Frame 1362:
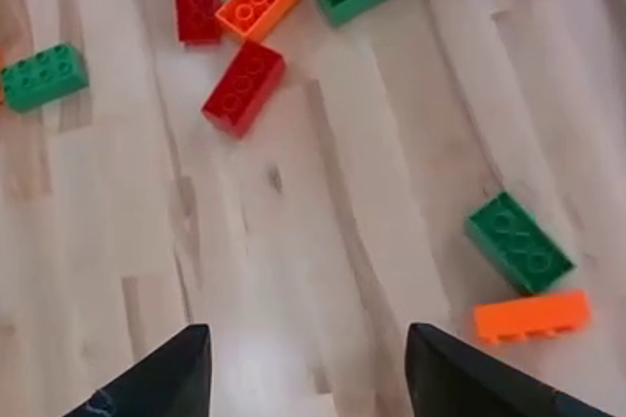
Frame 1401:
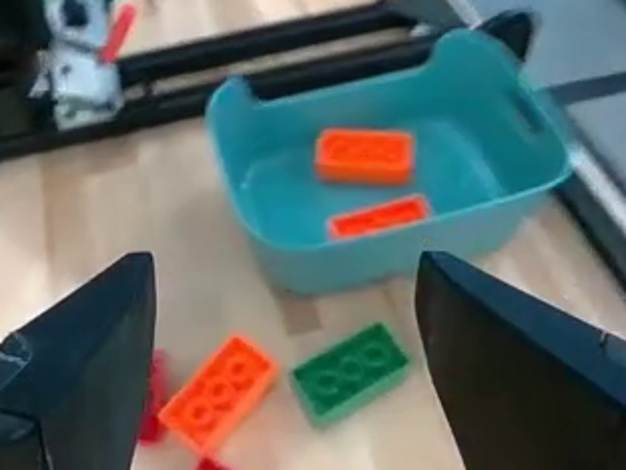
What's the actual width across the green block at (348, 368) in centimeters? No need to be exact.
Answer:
4 cm
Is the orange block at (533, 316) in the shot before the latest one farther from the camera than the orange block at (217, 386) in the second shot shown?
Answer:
nope
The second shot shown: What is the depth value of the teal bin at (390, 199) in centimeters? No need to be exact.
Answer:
46 cm
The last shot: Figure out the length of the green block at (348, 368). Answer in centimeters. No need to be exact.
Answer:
7 cm
